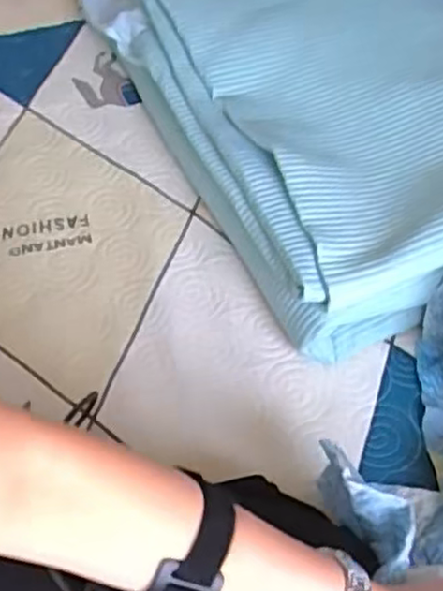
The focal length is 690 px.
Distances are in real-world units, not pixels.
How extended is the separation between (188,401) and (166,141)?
32.4cm

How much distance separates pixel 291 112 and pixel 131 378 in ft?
1.06

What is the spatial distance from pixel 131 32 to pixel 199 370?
16.42 inches

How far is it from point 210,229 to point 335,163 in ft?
0.51

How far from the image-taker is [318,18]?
81.3 cm

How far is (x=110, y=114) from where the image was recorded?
85.2 centimetres

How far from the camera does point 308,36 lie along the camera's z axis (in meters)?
0.79

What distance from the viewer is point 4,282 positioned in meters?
0.72

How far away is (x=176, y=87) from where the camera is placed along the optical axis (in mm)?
763

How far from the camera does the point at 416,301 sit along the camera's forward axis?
0.65 meters

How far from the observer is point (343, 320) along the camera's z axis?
24.77 inches

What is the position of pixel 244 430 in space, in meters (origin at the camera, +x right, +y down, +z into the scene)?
(0.022, 0.124, 0.632)

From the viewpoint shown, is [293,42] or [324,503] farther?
[293,42]

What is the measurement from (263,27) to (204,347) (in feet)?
1.23

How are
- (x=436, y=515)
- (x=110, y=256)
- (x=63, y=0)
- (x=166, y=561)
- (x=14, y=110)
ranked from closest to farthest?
(x=166, y=561), (x=436, y=515), (x=110, y=256), (x=14, y=110), (x=63, y=0)

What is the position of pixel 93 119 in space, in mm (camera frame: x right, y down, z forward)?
(-155, -213, 850)

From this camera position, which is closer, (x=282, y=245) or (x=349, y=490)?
(x=349, y=490)

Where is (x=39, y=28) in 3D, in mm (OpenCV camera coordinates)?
(-237, -349, 920)

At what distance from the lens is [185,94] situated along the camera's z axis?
75.5 centimetres

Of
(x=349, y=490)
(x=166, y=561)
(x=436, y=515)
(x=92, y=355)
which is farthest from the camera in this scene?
(x=92, y=355)

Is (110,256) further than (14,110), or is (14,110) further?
(14,110)

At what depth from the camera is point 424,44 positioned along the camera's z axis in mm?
787

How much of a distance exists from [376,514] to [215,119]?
43.8 cm
